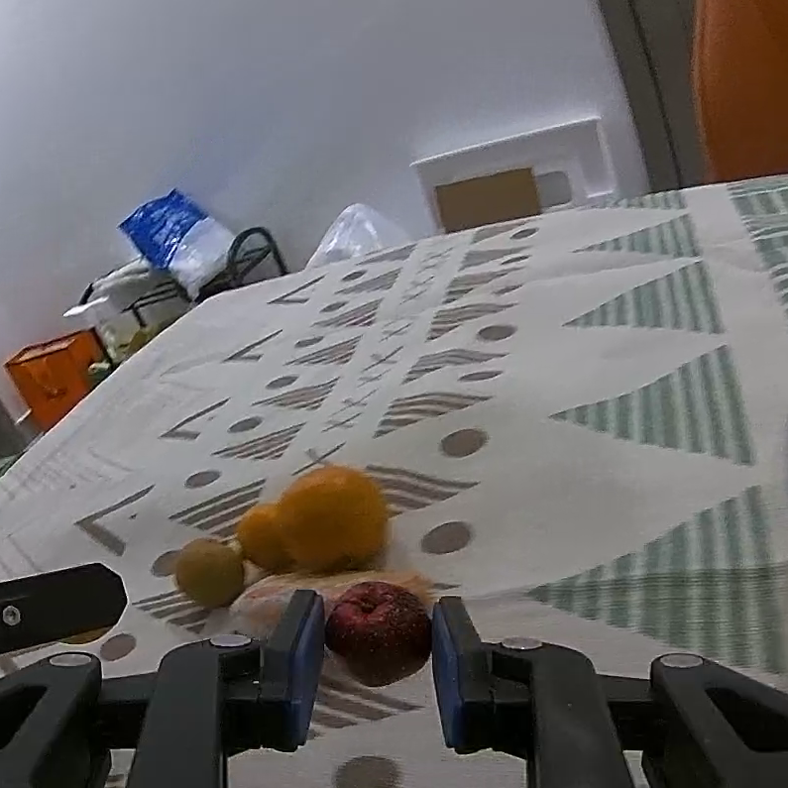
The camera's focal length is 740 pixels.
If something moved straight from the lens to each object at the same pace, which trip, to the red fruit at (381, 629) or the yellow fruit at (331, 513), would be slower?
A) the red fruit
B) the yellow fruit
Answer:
B
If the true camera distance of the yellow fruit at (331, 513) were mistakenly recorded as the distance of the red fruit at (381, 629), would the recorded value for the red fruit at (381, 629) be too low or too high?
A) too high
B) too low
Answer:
A
